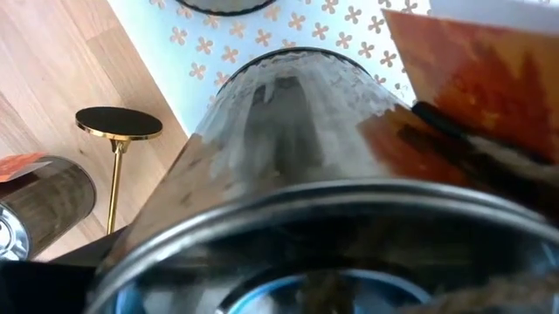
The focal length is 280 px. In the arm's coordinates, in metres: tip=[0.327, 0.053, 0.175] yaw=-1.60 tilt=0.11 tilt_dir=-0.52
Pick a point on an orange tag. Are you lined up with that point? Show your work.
Orange tag: pixel (18, 165)
Going straight down, the gripper lands at: (279, 126)
Gap right in the picture ≈ -0.212 m
Gap up in the picture ≈ -0.019 m
Picture right, in the arm's axes = (cos(yaw), sin(yaw)) = (cos(-1.60), sin(-1.60)) = (-0.029, -1.000)
Picture up, in the arm's axes = (-sin(yaw), cos(yaw)) = (1.000, -0.029)
Move = gap right × picture right + gap up × picture up = -0.212 × (-0.029, -1.000) + (-0.019) × (1.000, -0.029) = (-0.013, 0.213) m
New position = tip + move = (0.327, 0.053) + (-0.013, 0.213) = (0.314, 0.266) m
Distance to move = √((-0.013)² + 0.213²) = 0.213 m
Lined up (within 0.02 m)? 0.213 ≥ 0.02, so no
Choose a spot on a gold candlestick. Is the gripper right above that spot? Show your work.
Gold candlestick: pixel (120, 125)
Going straight down, the gripper lands at: (279, 126)
Gap right in the picture ≈ -0.134 m
Gap up in the picture ≈ 0.010 m
Picture right, in the arm's axes = (cos(yaw), sin(yaw)) = (cos(-1.60), sin(-1.60)) = (-0.029, -1.000)
Picture up, in the arm's axes = (-sin(yaw), cos(yaw)) = (1.000, -0.029)
Move = gap right × picture right + gap up × picture up = -0.134 × (-0.029, -1.000) + 0.010 × (1.000, -0.029) = (0.014, 0.134) m
New position = tip + move = (0.327, 0.053) + (0.014, 0.134) = (0.341, 0.187) m
Distance to move = √(0.014² + 0.134²) = 0.135 m
Lined up (within 0.02 m)? 0.135 ≥ 0.02, so no
